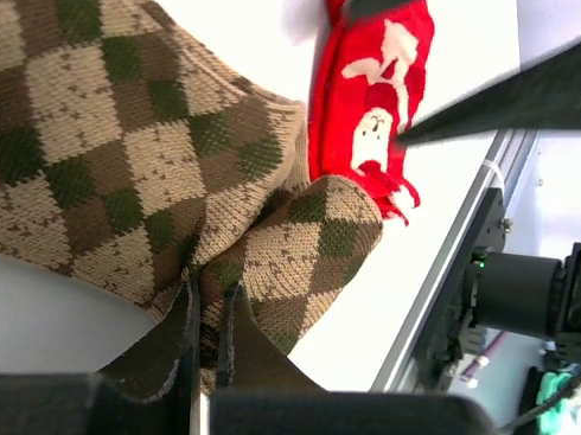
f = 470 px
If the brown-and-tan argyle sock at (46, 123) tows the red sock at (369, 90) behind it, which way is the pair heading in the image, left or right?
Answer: left
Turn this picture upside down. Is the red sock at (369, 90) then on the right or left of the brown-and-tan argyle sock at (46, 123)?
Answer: left
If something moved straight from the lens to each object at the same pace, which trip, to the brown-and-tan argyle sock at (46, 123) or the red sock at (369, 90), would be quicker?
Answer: the brown-and-tan argyle sock
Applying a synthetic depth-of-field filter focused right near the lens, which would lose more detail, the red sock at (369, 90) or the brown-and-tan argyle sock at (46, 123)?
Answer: the red sock
